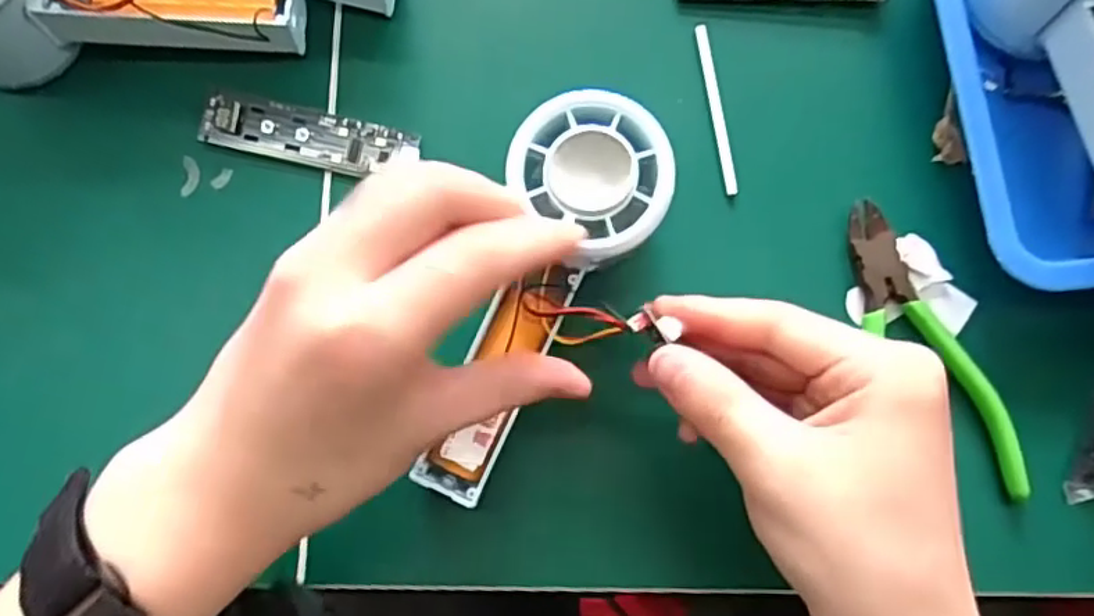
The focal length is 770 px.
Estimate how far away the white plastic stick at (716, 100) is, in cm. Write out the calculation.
Endpoints: (699, 24), (733, 197)
Physical size: about 7.6 cm
Size in pixels = sqrt((733 - 699)^2 + (197 - 24)^2) = 176 px
Distance = focal length * physical size / size in pixels = 770 * 7.6 / 176 = 33.2 cm
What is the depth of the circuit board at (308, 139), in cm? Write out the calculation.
Endpoints: (204, 108), (418, 158)
Physical size: about 9.2 cm
Size in pixels = sqrt((418 - 204)^2 + (158 - 108)^2) = 220 px
Distance = focal length * physical size / size in pixels = 770 * 9.2 / 220 = 32.2 cm
